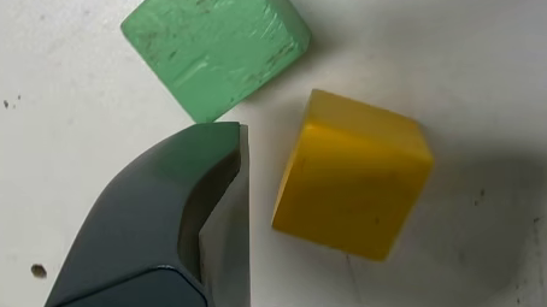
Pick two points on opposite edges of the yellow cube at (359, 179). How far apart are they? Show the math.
Real size ≈ 4.0 cm
Edges: (290, 156), (417, 198)
Size in pixels = √((417 - 290)² + (198 - 156)²) = 134 px
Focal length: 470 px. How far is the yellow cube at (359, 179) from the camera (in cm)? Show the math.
Depth = focal length × real size / size in pixels = 470 × 4.0 / 134 = 14.0 cm
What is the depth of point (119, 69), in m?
0.186
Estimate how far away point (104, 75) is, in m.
0.188
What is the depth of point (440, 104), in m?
0.168
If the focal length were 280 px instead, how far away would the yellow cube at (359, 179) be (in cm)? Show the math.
Depth = focal length × real size / size in pixels = 280 × 4.0 / 134 = 8.4 cm
